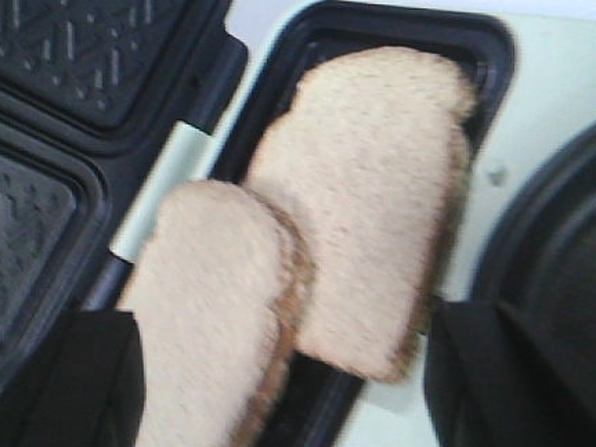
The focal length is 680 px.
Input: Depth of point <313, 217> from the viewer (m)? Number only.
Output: 0.286
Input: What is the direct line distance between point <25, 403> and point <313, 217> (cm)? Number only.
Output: 20.6
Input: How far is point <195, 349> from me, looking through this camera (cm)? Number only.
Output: 28.1
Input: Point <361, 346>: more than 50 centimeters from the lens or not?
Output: No
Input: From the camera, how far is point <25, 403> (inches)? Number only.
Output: 3.4
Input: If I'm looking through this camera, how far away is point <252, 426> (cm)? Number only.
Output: 26.7
